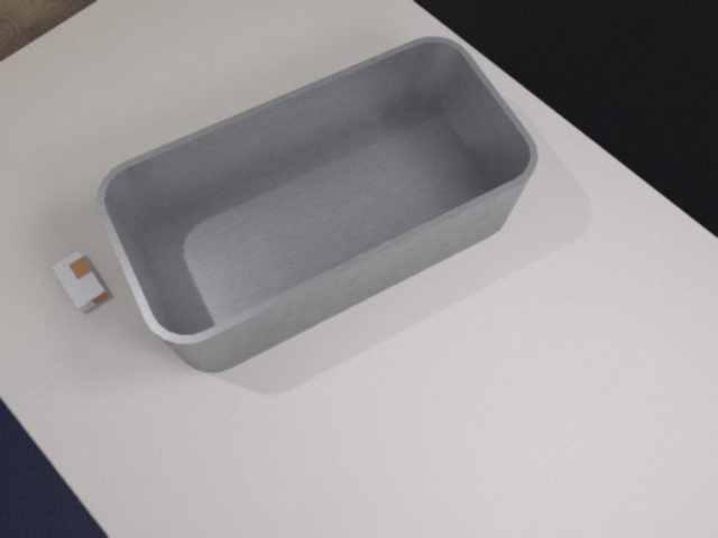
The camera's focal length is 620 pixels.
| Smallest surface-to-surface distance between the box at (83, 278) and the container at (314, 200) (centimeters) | 3.9 centimeters |
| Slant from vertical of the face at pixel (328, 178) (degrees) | 90 degrees |
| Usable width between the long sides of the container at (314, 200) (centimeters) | 17.7 centimeters |
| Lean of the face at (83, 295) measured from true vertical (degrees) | 89 degrees |
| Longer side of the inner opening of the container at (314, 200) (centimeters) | 37.7 centimeters |
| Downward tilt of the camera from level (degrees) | 68 degrees |
